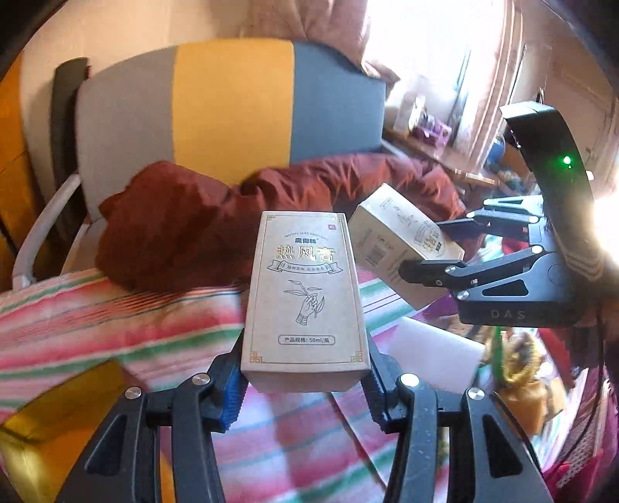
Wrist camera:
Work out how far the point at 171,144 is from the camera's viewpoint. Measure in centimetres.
58.7 centimetres
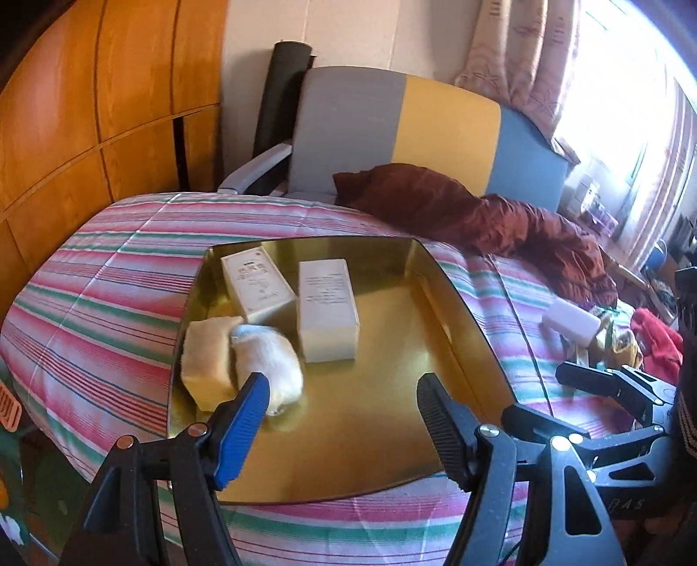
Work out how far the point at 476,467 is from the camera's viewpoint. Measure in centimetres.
6.2 centimetres
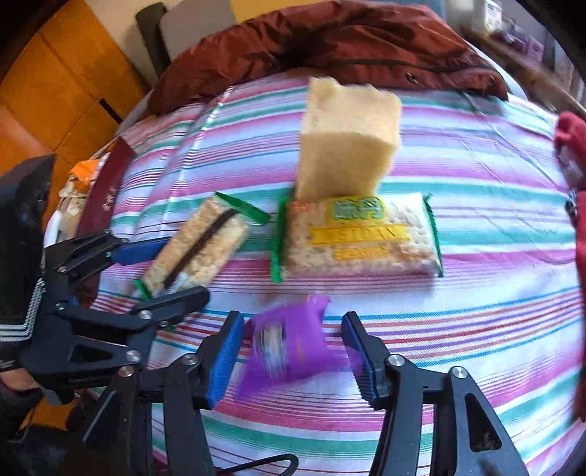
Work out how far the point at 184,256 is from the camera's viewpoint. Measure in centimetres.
14.9 centimetres
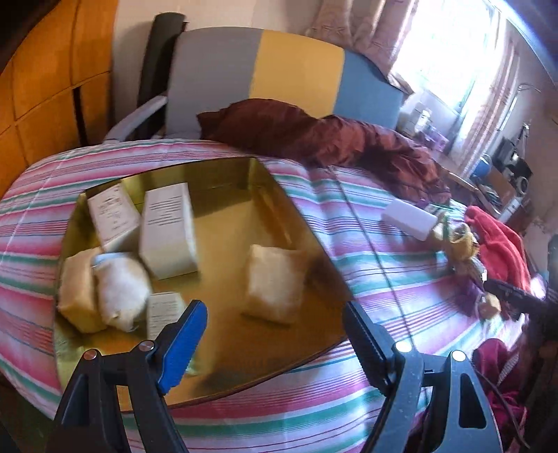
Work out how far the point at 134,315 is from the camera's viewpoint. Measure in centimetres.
15.1 centimetres
